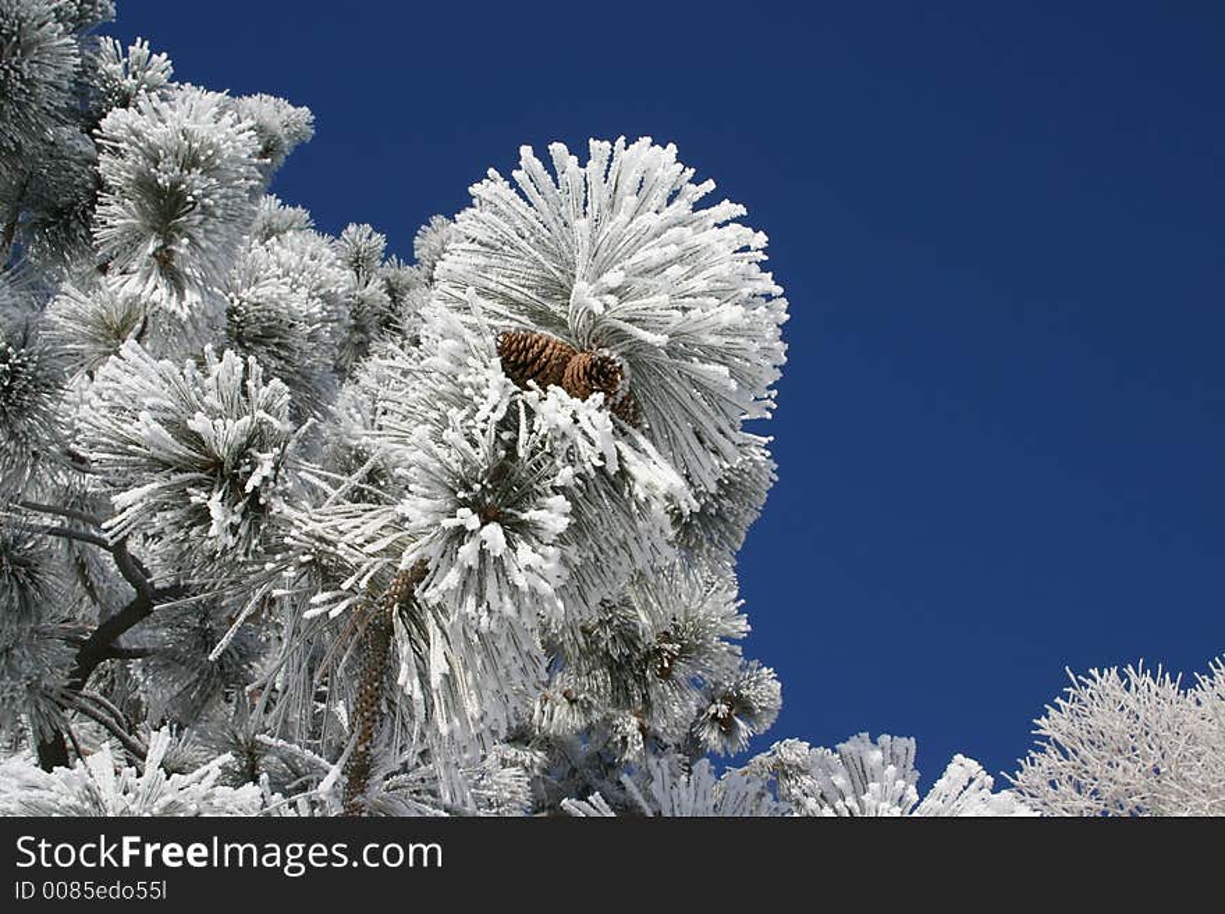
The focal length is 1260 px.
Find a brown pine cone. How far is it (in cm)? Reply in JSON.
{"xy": [533, 356], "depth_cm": 113.3}
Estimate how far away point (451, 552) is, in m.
1.06
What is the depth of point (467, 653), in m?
1.12
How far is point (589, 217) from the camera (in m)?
1.13
